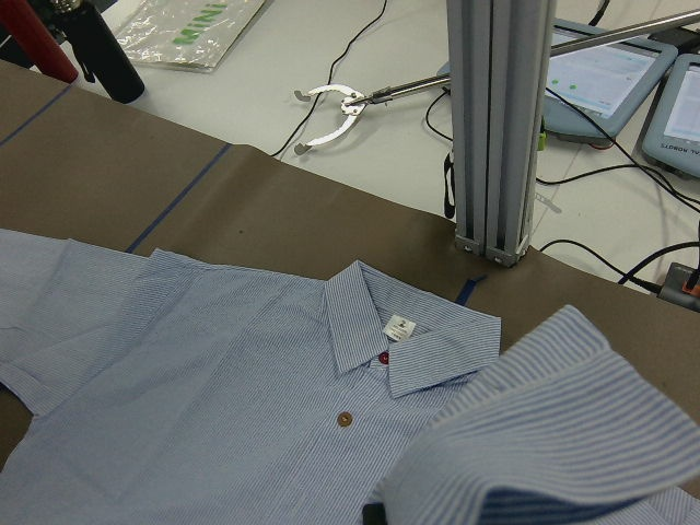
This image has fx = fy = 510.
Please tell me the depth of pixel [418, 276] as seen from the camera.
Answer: 21.0 in.
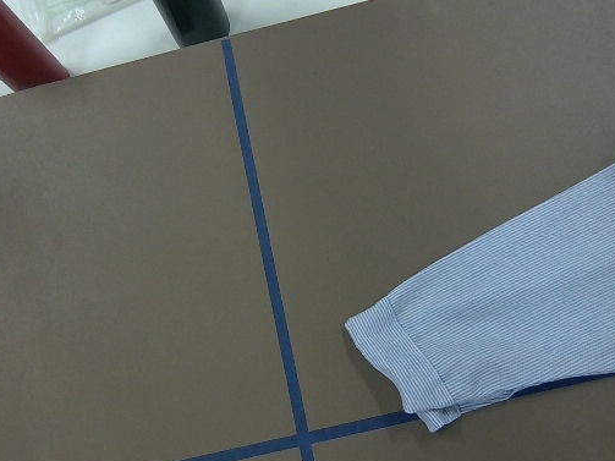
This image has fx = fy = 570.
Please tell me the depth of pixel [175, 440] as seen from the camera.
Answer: 18.8 in.
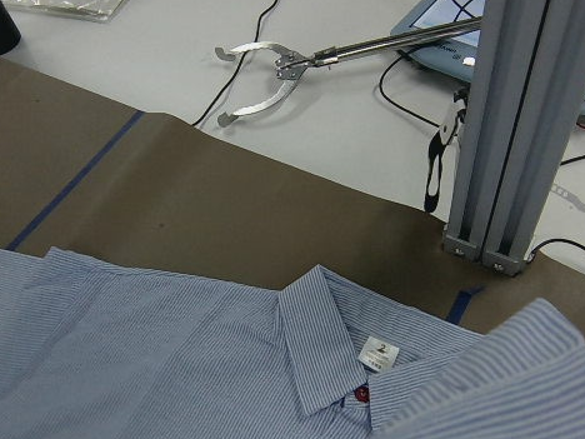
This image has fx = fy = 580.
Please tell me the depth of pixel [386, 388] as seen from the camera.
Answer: 16.6 in.
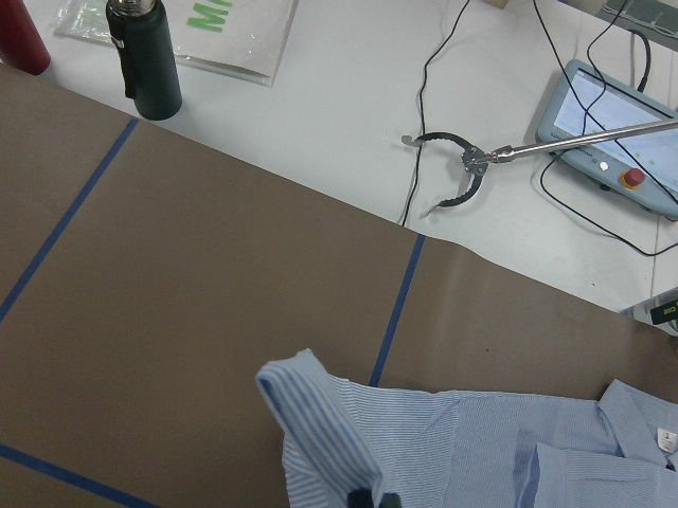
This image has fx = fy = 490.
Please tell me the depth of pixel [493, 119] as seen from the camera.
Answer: 34.3 in.
